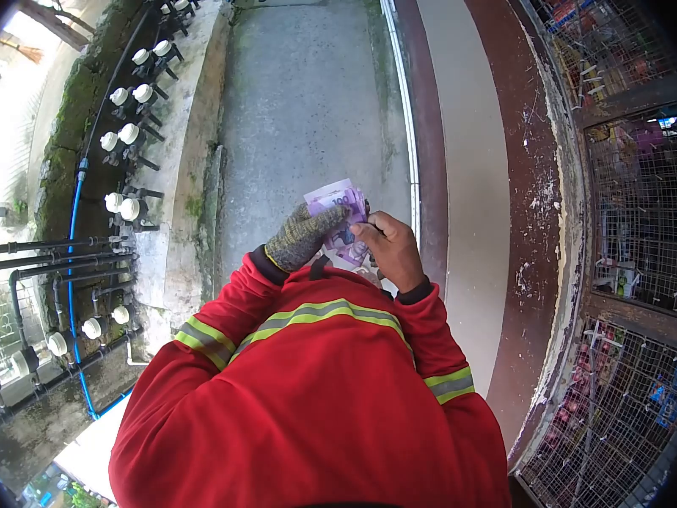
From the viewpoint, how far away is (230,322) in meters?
0.35

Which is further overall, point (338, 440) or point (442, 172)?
point (442, 172)

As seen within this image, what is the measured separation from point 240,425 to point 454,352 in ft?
1.07

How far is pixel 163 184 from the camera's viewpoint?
101.0 centimetres

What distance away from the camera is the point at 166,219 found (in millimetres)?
1027

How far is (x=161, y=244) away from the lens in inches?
40.71

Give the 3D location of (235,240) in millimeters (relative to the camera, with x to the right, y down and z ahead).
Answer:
(-566, -77, 1356)

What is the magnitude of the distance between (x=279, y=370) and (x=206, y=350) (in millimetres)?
165

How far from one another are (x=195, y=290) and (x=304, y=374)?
123.1cm

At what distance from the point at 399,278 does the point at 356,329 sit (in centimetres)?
9.5

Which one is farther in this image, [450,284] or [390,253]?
[450,284]

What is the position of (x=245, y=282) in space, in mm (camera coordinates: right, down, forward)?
(-133, 40, 357)

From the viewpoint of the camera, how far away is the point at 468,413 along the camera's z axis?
0.29 metres

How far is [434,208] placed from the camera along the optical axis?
1.09 meters

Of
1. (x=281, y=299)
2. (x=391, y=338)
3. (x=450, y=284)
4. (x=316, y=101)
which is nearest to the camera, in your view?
(x=391, y=338)

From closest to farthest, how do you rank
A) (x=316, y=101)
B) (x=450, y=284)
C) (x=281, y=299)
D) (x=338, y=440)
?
(x=338, y=440) → (x=281, y=299) → (x=450, y=284) → (x=316, y=101)

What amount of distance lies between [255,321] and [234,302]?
0.175 ft

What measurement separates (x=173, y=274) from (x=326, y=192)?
1.10 metres

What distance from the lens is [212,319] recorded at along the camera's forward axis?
345 millimetres

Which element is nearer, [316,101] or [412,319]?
[412,319]

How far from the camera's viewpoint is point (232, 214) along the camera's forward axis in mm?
1337

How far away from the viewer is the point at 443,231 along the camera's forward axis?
1.01 m

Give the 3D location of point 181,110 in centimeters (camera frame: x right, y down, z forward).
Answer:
(-80.8, -75.4, 101.7)
